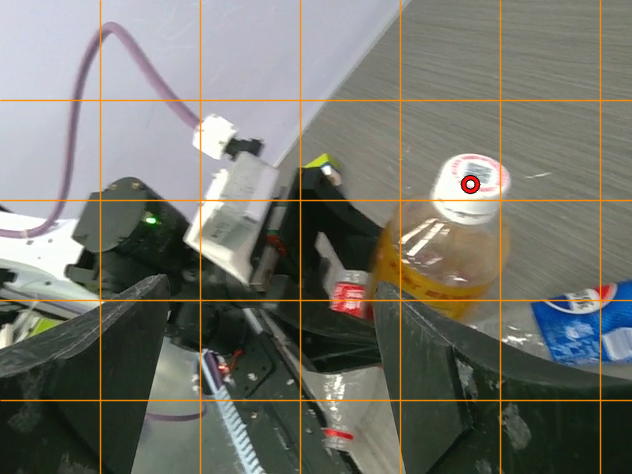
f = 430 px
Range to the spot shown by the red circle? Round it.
8 inches.

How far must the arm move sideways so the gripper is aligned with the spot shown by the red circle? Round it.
Right: 4 inches.

